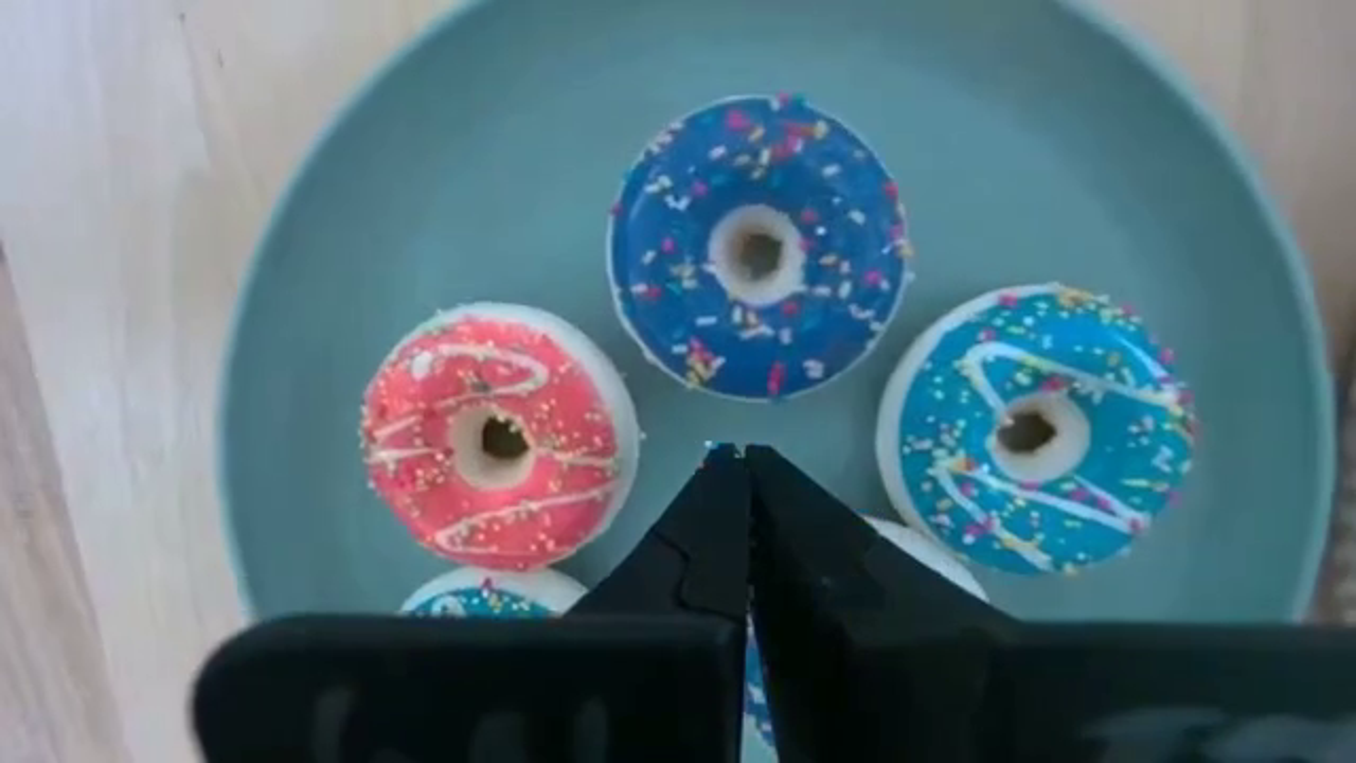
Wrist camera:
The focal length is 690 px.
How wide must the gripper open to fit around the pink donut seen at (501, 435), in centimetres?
4.4 centimetres
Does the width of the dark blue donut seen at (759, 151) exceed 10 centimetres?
no
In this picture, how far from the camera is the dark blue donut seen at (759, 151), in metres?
0.099 metres
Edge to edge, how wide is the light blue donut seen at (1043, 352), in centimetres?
4.6 centimetres
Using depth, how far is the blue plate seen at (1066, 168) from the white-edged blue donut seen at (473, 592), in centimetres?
12.2 centimetres
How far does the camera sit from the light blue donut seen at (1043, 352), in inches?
4.1 inches
